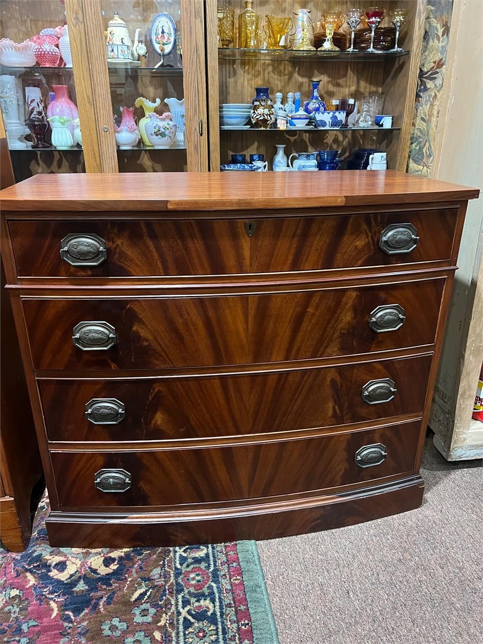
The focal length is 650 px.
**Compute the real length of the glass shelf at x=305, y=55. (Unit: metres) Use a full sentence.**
The longest measurement of the glass shelf at x=305, y=55 is around 0.70 m.

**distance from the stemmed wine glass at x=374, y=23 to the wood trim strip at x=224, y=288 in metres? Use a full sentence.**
distance from the stemmed wine glass at x=374, y=23 to the wood trim strip at x=224, y=288 is roughly 1.36 m

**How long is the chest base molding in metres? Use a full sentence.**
Judging from the image, the chest base molding is about 1.02 m long.

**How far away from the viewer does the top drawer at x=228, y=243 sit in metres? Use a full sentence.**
The distance between the lens and the top drawer at x=228, y=243 is 1.55 m.

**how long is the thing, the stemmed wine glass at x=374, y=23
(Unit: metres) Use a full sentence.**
Judging from the image, the stemmed wine glass at x=374, y=23 is about 0.17 m long.

